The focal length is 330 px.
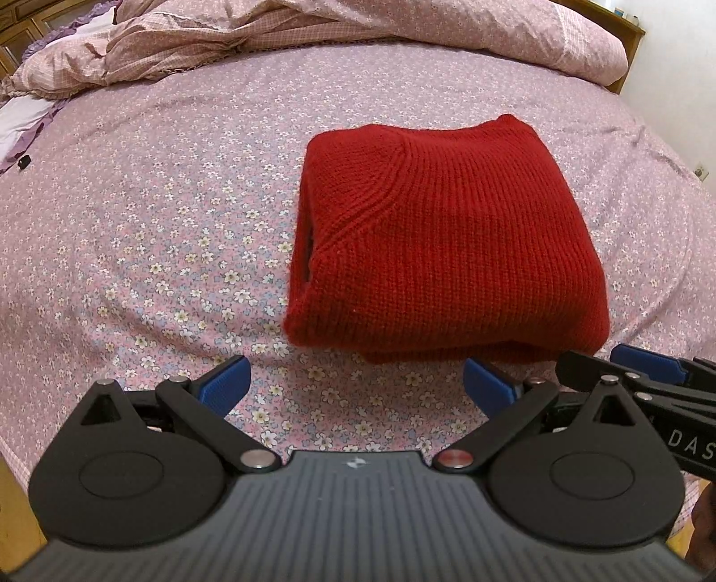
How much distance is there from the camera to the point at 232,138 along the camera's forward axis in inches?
13.95

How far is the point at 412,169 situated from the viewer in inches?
7.81

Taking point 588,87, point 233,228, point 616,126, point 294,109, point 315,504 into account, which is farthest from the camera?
point 588,87

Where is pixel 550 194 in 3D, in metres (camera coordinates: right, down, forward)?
(0.135, -0.061, 0.201)

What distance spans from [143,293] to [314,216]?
162 mm

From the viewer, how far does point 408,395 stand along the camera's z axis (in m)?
0.205

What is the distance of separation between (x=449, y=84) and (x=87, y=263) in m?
0.576

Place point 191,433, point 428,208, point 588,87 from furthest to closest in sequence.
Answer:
point 588,87
point 428,208
point 191,433

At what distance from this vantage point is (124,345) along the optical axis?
20.8 cm

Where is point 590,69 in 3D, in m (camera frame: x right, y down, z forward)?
(0.640, -0.582, 0.608)

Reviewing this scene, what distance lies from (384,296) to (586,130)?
541 millimetres

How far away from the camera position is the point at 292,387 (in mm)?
205

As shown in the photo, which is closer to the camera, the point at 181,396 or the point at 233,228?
the point at 181,396

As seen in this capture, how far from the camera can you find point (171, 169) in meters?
0.318

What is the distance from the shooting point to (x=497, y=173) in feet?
0.681

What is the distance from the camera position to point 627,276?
0.869 feet

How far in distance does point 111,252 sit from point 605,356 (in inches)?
17.34

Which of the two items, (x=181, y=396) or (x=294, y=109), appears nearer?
(x=181, y=396)

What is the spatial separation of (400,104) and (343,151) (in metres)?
0.268

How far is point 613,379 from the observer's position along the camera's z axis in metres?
0.077

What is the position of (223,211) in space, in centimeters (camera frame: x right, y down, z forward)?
(-12.1, -6.4, 28.3)

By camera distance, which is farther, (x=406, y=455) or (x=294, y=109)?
(x=294, y=109)

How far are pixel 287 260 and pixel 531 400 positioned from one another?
0.680 ft
